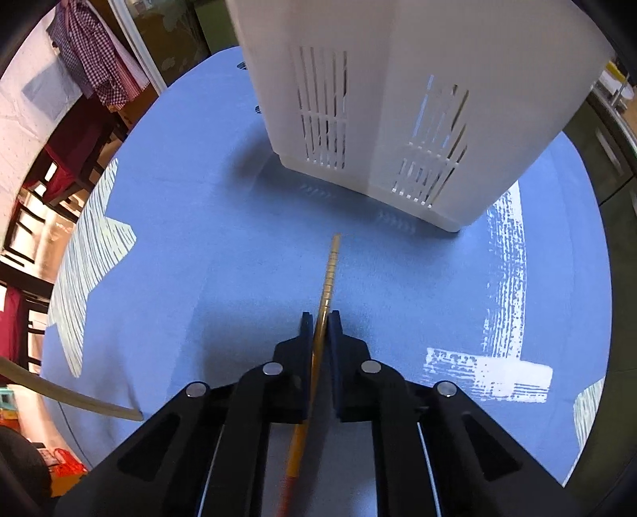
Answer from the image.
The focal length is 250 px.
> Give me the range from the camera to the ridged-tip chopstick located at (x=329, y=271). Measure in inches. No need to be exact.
Around 5 inches.
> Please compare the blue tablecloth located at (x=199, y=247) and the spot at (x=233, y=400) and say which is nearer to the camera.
The spot at (x=233, y=400).
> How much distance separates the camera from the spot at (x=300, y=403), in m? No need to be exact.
Around 0.07 meters.
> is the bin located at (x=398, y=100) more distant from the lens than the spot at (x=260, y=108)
No.
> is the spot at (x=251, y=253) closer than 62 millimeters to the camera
No.
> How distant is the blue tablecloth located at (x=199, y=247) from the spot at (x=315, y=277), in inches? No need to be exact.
Around 3 inches.
